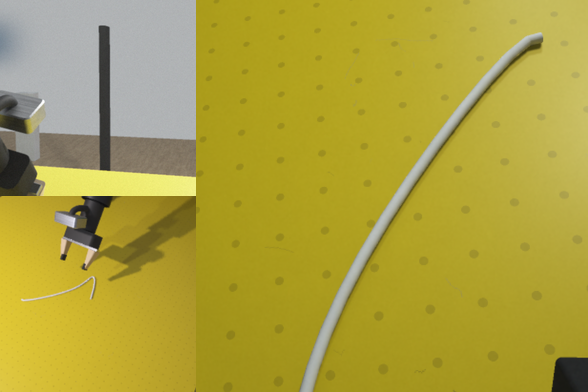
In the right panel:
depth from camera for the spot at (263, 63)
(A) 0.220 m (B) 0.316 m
A
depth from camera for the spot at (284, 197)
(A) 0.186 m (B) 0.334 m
A
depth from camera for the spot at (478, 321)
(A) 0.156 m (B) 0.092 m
A
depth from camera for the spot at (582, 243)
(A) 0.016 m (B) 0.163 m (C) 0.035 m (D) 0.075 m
B
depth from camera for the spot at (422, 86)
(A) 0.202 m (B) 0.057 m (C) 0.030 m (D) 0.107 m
A
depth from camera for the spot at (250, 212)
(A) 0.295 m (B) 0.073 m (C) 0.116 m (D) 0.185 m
D
